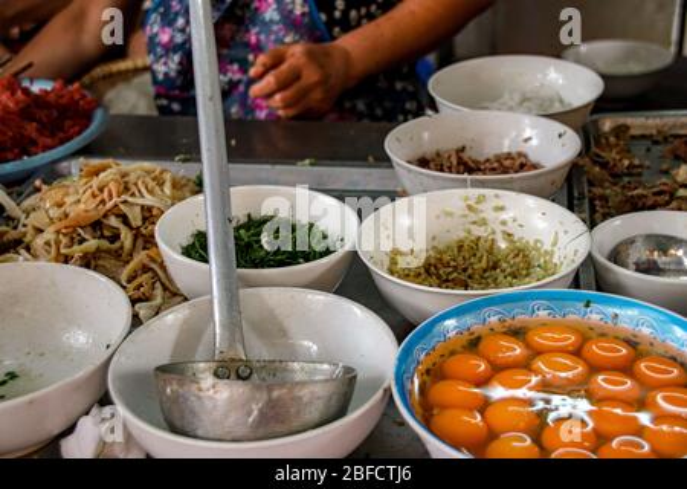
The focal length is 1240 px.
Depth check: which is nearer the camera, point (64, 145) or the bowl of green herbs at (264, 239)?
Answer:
The bowl of green herbs at (264, 239).
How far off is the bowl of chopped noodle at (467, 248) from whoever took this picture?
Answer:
93.8 cm.
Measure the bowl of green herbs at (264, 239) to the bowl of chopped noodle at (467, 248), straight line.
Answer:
15.3 cm.
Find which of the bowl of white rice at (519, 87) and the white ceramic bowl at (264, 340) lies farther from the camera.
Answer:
The bowl of white rice.
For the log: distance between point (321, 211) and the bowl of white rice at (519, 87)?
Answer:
36.8 cm.
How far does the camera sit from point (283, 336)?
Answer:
86.3 cm.
